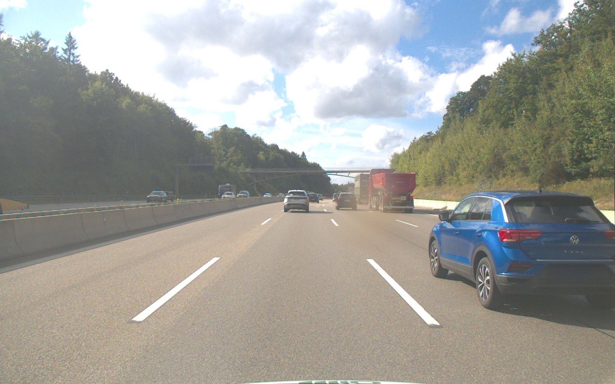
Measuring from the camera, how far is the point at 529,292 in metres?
5.72

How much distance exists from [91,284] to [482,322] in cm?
616

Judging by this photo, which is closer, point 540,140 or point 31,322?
point 31,322

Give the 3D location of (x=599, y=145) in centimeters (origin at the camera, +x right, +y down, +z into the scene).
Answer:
(1792, -258, 3229)

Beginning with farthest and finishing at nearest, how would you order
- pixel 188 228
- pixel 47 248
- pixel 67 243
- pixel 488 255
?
pixel 188 228
pixel 67 243
pixel 47 248
pixel 488 255

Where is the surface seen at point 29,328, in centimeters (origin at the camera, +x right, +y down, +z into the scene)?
(-315, 148, 575)

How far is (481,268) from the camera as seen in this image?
7.22m

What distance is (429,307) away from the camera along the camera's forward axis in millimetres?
6958

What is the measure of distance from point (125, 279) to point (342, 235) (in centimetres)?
1059

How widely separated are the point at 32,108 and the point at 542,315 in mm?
76218

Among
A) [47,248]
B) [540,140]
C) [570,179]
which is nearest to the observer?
[47,248]

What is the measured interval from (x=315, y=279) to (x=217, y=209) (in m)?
28.0

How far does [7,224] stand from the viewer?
11278mm

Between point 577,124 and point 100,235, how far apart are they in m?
30.8

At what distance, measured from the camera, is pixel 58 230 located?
44.2 feet

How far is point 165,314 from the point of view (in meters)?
6.52

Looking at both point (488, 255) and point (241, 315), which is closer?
point (241, 315)

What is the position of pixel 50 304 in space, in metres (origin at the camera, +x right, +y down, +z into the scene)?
(-3.49, 1.47, 6.88)

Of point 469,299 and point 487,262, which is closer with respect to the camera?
point 487,262

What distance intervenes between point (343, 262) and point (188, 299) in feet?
15.5

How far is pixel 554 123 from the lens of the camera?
150ft

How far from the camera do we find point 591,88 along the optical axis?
1264 inches

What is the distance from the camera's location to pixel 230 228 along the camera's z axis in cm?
2102
